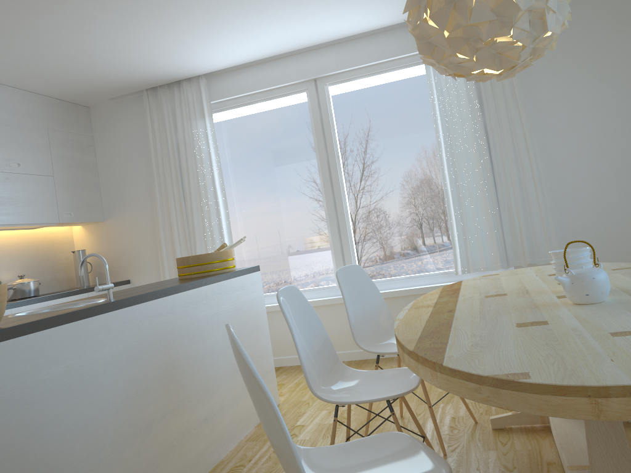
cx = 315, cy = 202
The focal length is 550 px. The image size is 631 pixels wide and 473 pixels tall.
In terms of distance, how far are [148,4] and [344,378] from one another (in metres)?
2.59

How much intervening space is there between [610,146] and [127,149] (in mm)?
4227

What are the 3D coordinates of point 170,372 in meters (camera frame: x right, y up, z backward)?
(-0.68, -0.81, -2.58)

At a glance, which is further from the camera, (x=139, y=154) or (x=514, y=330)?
(x=139, y=154)

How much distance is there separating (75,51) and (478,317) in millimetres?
3504

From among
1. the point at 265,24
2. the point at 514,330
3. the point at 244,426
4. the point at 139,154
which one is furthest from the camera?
the point at 139,154

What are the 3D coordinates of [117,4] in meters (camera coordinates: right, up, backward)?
(-1.23, 1.23, -3.40)

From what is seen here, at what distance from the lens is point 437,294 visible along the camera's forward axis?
2603mm

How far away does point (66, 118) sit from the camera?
201 inches

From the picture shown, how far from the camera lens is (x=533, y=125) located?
4247 mm

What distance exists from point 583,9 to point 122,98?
13.5 ft

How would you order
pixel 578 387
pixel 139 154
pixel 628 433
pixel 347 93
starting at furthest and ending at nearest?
pixel 139 154 > pixel 347 93 > pixel 628 433 > pixel 578 387

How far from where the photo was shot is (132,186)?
5280 mm

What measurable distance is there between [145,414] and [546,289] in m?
1.77

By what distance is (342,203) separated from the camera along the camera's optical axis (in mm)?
4736

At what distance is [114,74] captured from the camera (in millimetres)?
4631

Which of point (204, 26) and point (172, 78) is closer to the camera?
point (204, 26)

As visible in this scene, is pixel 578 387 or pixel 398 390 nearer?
pixel 578 387

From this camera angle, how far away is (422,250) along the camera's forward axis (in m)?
4.57

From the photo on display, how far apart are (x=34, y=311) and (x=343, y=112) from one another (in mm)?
3030

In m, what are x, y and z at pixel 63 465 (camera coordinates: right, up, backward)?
(-0.87, -0.91, -1.89)

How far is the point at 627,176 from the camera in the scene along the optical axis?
160 inches

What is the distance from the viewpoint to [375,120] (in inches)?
185
